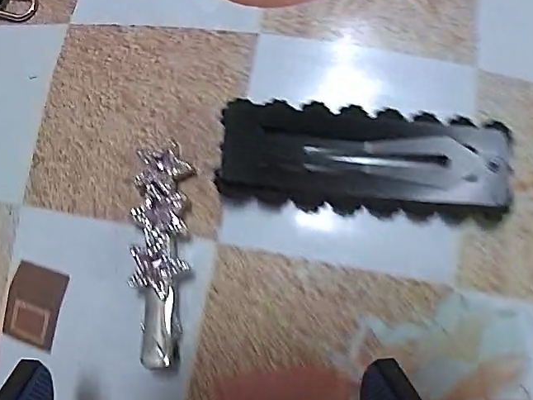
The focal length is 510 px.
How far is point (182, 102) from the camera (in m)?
0.147
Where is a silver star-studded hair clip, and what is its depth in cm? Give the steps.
Position in the image: (160, 242)
Endpoints: (155, 371), (163, 149)
Size in pixels = sqrt((163 - 155)**2 + (371 - 149)**2) = 222 px
Real size ~ 6.4 cm
Depth = focal length * real size / size in pixels = 510 * 6.4 / 222 = 14.7 cm
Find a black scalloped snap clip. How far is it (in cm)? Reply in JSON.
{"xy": [362, 169], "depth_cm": 12.8}
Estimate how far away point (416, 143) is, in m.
0.125
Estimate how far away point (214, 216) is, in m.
0.142
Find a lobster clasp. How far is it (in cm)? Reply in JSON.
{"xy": [4, 2], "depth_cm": 16.9}
